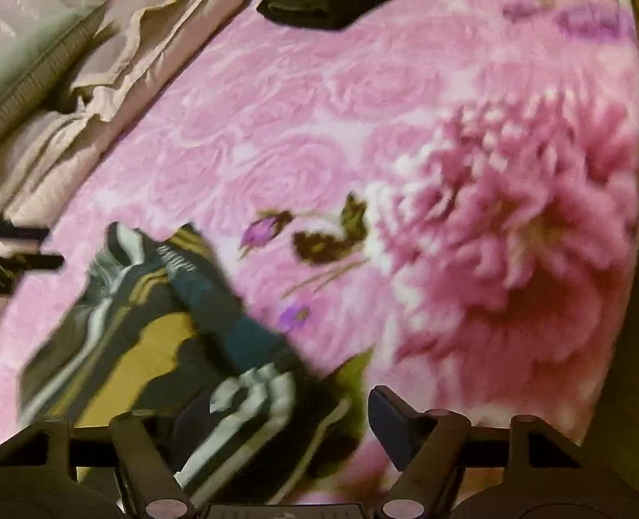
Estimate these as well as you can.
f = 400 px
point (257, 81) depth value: 46.4 cm
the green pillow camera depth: 51.7 cm
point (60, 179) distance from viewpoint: 57.5 cm
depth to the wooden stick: No wooden stick visible
